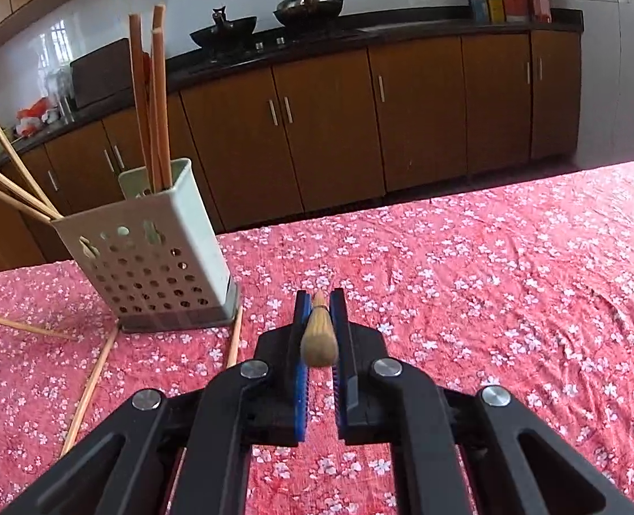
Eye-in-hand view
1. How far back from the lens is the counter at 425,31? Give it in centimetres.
I'd estimate 113 centimetres.
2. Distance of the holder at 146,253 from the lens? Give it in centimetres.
I'd say 26 centimetres.
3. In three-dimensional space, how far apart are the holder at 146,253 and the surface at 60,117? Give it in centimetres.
Straight line: 208 centimetres.
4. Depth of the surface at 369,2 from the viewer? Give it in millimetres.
Estimated at 1483 millimetres.
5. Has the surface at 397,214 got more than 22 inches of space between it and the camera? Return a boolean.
false
